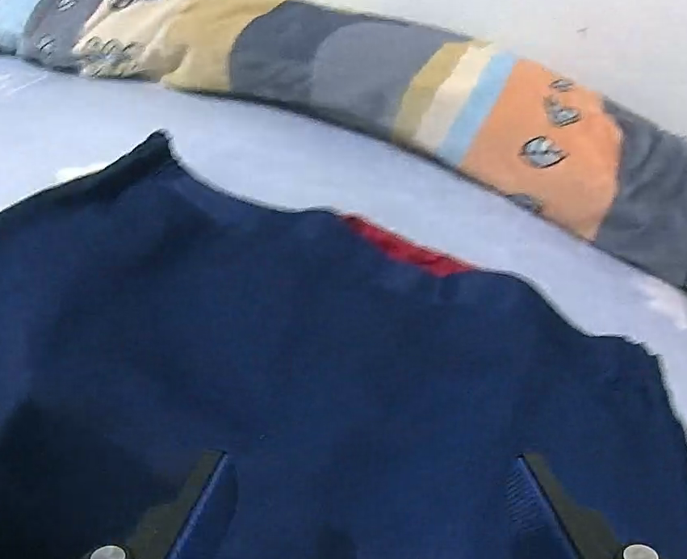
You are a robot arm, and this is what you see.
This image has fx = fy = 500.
measured depth of point [253, 544] (m): 0.181
point [198, 242] depth estimate (m): 0.316
nearest to cam (point [59, 39]|point [594, 270]): point [594, 270]
measured distance point [486, 119] to point [59, 39] (m): 0.630
camera-to-point [605, 457] distance (m): 0.254
more remote of point [74, 469] and point [486, 119]: point [486, 119]
